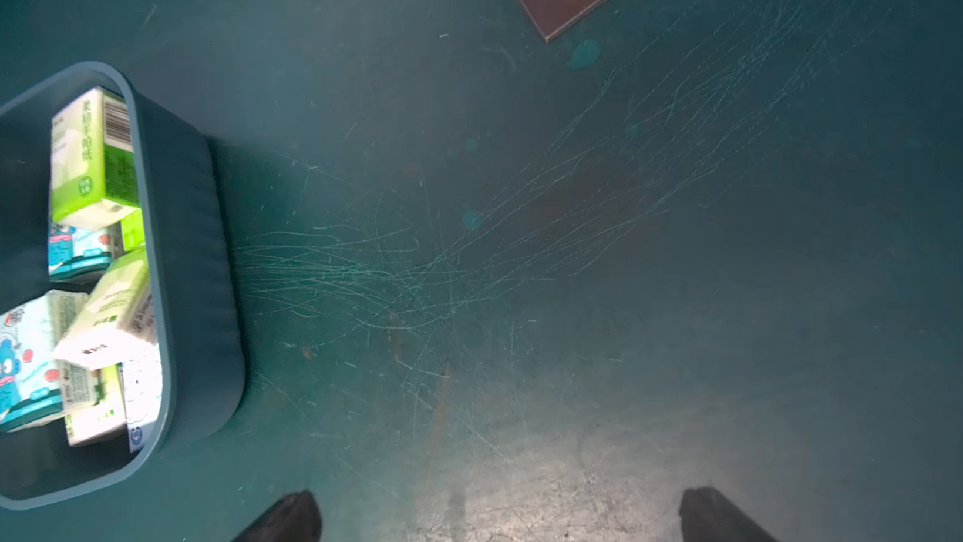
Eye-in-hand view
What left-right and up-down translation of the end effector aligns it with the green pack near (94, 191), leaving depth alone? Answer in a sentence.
To aim the arm at the green pack near (94, 191), jog it 25.5 cm left and 3.2 cm up.
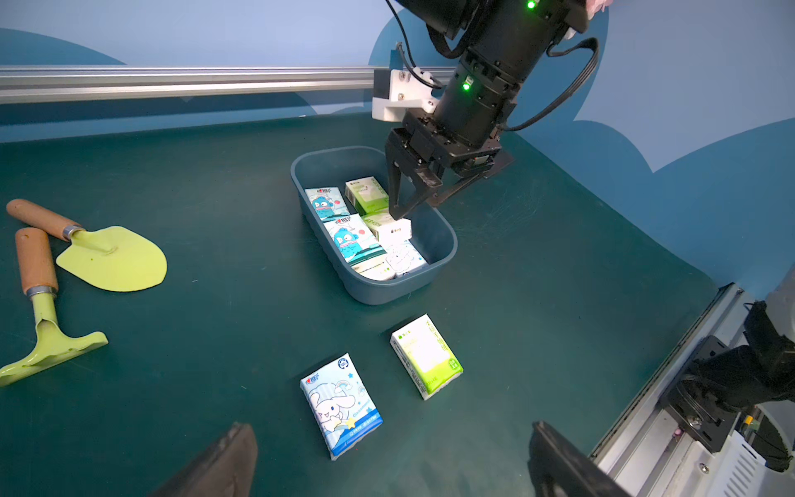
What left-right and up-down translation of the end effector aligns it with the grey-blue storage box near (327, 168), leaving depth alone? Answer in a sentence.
To aim the arm at the grey-blue storage box, jog it 10.1 cm left and 2.1 cm up.
